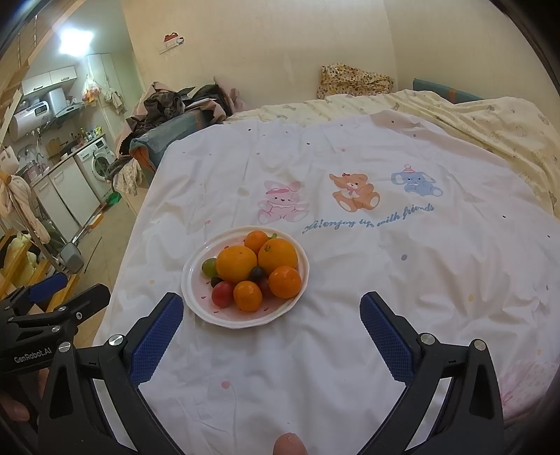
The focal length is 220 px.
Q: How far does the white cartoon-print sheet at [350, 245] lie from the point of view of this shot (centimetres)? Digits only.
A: 32.9
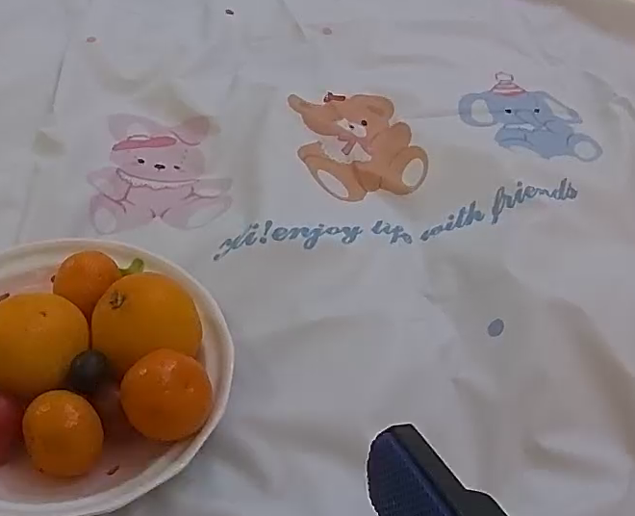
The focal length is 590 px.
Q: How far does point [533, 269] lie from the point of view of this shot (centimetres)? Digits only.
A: 35.2
